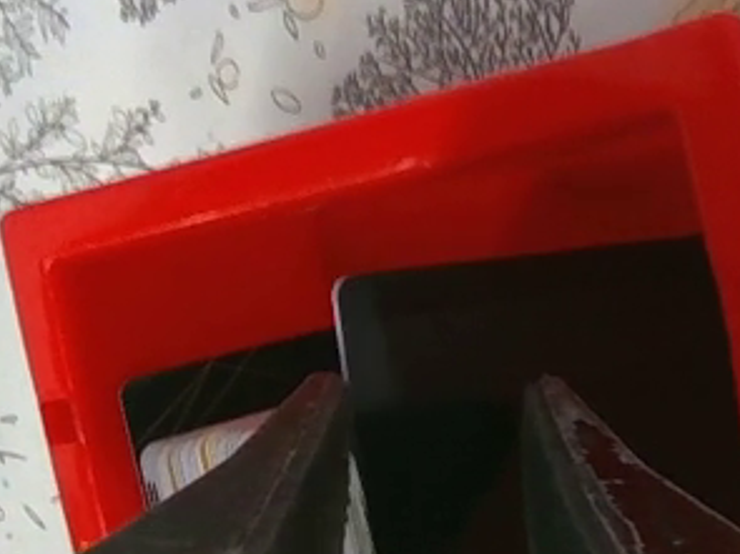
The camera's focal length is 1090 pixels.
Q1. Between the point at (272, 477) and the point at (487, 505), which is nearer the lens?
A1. the point at (272, 477)

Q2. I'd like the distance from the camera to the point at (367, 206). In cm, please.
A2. approx. 16.1 cm

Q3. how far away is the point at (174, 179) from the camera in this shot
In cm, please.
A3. approx. 16.5 cm

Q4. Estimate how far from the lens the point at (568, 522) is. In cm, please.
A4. approx. 9.9 cm

